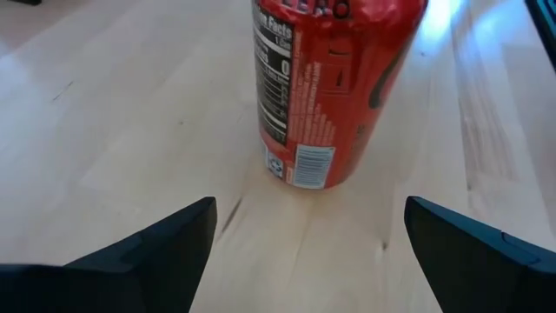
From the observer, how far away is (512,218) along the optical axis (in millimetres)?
172

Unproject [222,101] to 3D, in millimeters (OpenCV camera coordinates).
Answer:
(-45, -45, 217)

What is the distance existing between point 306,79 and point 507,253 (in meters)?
0.079

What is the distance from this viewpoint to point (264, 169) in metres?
0.184

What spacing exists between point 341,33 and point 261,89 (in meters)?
0.046

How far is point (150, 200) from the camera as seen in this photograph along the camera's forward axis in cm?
16.7

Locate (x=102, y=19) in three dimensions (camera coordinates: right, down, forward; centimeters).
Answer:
(-17.6, -13.8, 27.5)

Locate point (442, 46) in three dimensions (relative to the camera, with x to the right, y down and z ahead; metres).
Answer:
(0.161, -0.112, 0.277)

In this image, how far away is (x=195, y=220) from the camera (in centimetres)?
8.6

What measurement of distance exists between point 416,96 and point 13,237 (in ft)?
0.936

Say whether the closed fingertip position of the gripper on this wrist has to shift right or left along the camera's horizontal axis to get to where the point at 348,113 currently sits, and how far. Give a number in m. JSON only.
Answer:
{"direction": "right", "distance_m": 0.019}

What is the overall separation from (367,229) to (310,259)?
39mm

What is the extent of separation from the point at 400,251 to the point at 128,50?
0.267 meters

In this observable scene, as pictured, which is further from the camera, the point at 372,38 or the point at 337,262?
the point at 337,262

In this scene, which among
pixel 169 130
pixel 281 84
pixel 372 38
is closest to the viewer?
pixel 372 38

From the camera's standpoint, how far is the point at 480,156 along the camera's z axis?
0.653ft

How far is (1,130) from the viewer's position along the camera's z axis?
0.626 feet

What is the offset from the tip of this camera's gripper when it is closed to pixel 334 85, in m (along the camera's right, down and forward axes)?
(0.010, -0.047, -0.003)

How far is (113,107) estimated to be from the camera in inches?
8.22

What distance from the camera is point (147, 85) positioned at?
0.224 meters

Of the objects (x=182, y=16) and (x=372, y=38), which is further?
(x=182, y=16)

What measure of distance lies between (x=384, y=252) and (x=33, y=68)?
0.982 feet

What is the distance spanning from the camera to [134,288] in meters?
0.058

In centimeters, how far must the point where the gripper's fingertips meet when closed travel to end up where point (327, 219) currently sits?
6.1

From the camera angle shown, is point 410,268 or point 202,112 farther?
point 202,112

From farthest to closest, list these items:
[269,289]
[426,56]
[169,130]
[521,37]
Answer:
1. [521,37]
2. [426,56]
3. [169,130]
4. [269,289]

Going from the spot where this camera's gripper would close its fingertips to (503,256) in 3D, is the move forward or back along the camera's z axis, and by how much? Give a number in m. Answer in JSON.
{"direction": "back", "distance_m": 0.047}
